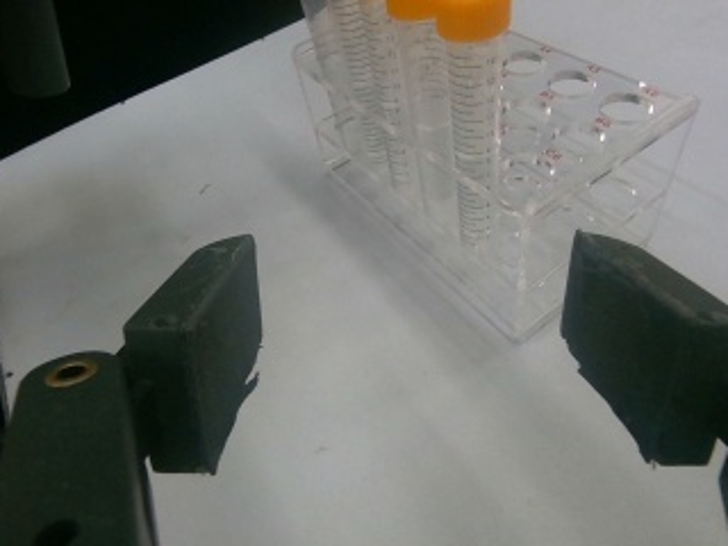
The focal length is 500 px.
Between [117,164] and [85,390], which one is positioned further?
[117,164]

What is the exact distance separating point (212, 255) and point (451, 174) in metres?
0.107

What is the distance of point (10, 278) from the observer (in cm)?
27.8

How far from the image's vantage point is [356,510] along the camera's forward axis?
0.170 metres

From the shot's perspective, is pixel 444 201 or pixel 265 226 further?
pixel 265 226

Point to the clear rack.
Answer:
(578, 146)

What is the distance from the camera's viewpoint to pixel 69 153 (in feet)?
1.150

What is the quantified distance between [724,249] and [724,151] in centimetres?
6.7

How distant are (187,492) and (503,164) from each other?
164mm

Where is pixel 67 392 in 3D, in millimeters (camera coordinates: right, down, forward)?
(-39, 16, 65)

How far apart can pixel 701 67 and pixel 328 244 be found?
0.803ft

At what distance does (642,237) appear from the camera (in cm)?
21.2

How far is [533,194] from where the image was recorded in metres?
0.152

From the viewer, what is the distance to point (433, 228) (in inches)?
8.46

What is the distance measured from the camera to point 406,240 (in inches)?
9.58

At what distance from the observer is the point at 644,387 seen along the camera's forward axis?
0.078 m

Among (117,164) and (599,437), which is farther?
(117,164)

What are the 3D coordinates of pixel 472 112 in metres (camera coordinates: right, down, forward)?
(0.034, -0.050, 0.154)
